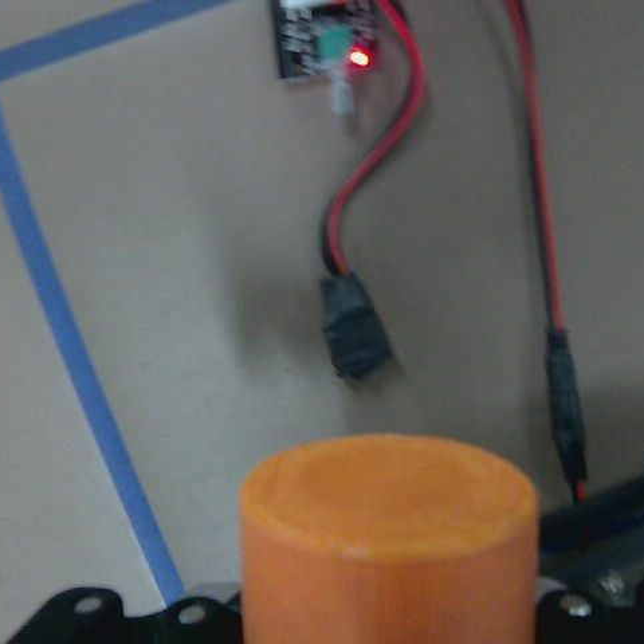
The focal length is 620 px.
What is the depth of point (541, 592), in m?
0.113
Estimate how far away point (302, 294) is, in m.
0.234
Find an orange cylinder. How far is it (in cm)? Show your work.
Location: (383, 540)
Edge pixels: (242, 539), (535, 539)
Span in pixels = 535 − 242 = 293 px
True span ≈ 5.3 cm
Depth = focal length × true span / span in pixels = 620 × 5.3 / 293 = 11.2 cm
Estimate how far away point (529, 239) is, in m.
0.229
